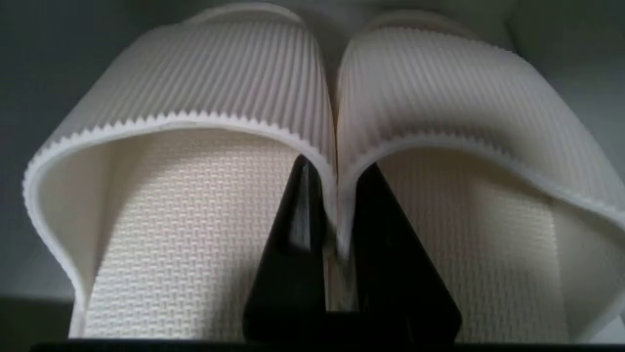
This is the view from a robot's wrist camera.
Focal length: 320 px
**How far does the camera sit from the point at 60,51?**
The camera is 20.0 centimetres from the point at 60,51.

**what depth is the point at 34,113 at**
17.7 centimetres.

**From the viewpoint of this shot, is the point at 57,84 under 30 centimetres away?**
yes

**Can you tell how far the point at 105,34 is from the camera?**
The point at 105,34 sits about 20.4 centimetres away.

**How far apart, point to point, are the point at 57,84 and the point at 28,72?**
Looks like 2.0 centimetres.

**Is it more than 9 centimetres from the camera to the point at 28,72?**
yes

